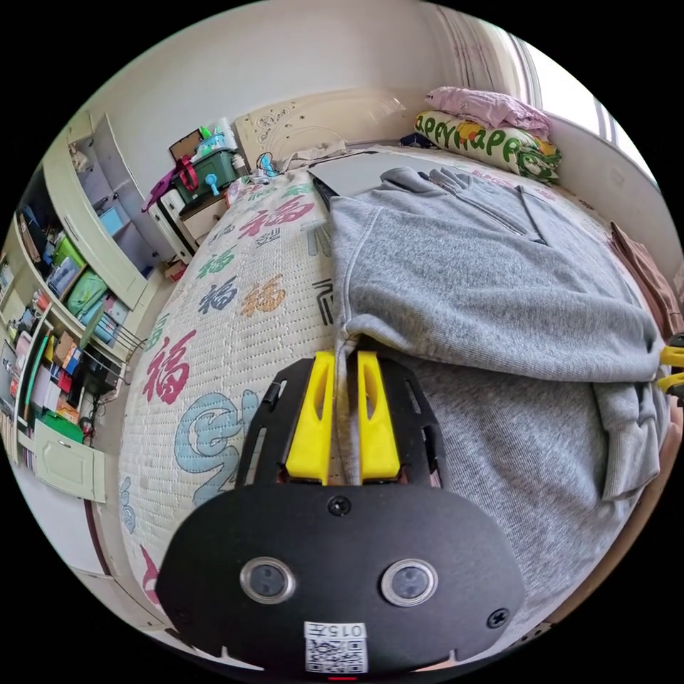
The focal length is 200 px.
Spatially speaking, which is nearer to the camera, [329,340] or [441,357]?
[441,357]

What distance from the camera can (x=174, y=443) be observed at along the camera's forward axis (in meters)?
0.185

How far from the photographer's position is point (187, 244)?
146.6 centimetres

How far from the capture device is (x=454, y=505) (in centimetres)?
4.3

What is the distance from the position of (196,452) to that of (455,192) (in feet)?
2.167

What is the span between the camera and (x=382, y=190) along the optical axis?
362mm

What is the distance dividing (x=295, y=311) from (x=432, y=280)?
170 mm

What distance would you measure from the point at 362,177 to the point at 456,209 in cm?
40.9

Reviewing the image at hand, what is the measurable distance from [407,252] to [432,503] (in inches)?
10.11

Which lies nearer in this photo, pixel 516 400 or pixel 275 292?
pixel 516 400

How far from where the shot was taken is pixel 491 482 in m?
0.102

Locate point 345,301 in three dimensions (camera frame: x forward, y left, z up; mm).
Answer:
(199, -2, 47)

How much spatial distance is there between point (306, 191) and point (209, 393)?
0.737 m

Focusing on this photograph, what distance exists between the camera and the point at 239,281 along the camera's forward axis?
32.9 centimetres

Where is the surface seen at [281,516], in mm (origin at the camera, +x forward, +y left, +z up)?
(42, 17, -47)

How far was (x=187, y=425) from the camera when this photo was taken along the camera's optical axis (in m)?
0.199

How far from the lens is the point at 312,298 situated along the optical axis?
0.255m

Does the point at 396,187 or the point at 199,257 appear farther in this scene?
the point at 199,257

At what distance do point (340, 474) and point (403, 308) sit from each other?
0.500 ft

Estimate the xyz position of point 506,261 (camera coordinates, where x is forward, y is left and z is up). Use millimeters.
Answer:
(199, -217, 117)

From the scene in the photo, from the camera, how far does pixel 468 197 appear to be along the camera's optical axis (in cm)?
31.7

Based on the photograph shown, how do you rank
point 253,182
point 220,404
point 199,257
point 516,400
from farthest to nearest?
point 253,182 > point 199,257 > point 220,404 > point 516,400

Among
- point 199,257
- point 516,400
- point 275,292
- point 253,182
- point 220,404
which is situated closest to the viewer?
point 516,400
